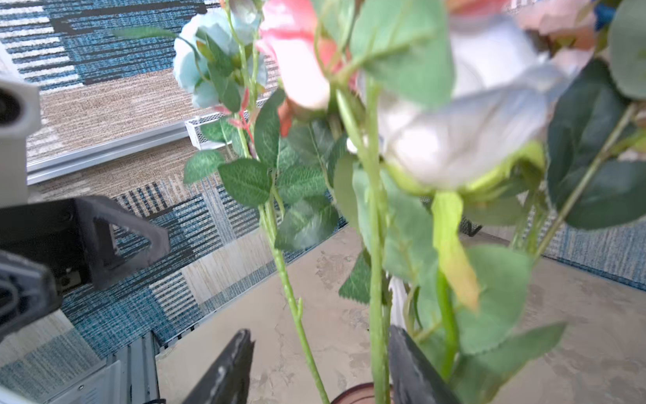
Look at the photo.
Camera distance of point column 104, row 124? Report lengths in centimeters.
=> That's 49.3 cm.
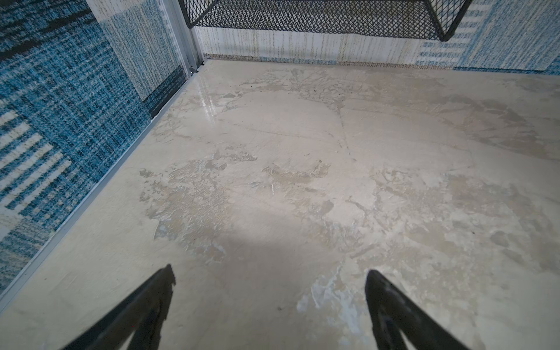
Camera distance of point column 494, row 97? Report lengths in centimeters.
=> That's 27.4 cm.
